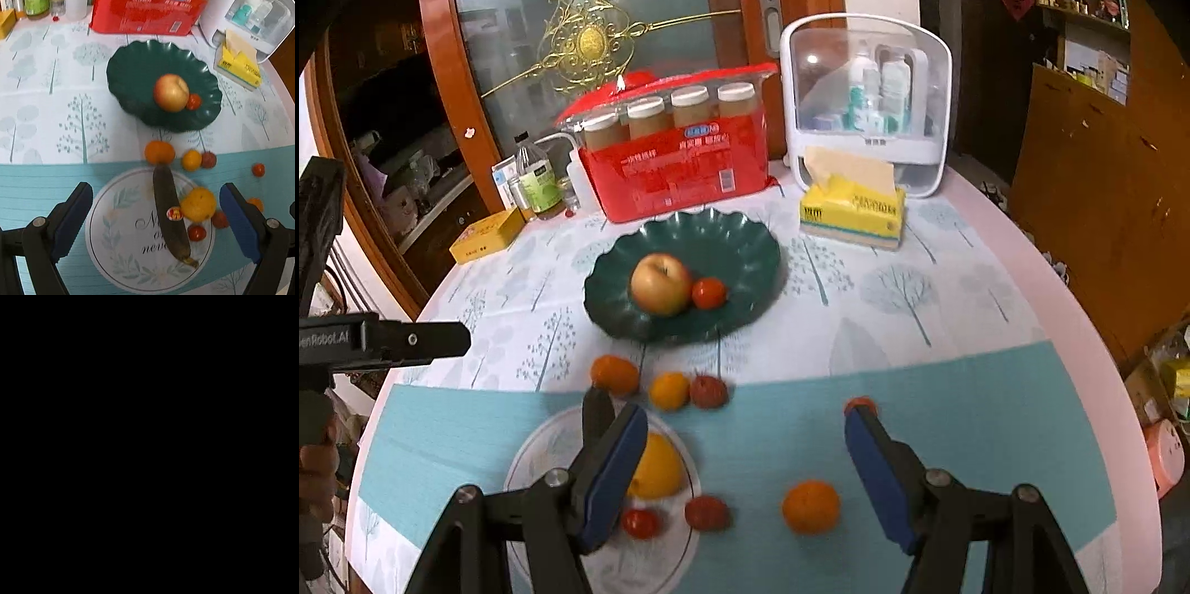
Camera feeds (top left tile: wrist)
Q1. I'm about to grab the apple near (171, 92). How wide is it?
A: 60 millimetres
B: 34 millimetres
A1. A: 60 millimetres

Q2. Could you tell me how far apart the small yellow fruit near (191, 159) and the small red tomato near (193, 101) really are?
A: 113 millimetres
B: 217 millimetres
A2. A: 113 millimetres

